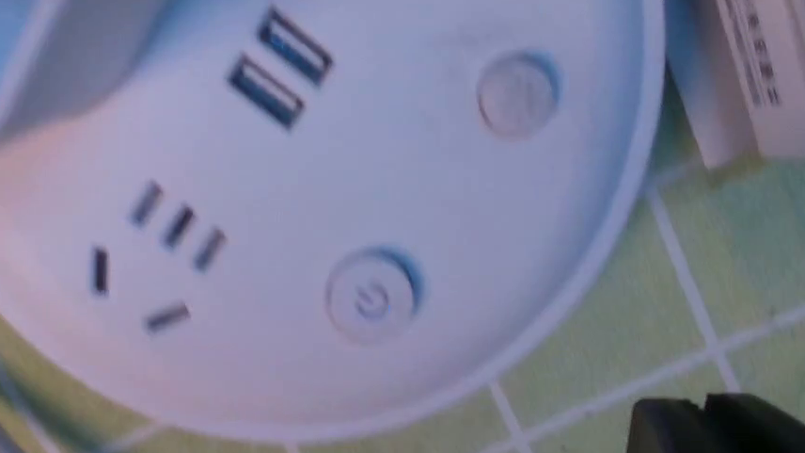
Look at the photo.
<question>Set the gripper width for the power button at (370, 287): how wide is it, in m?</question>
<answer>0.016 m</answer>
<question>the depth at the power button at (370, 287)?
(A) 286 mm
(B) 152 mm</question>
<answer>(B)</answer>
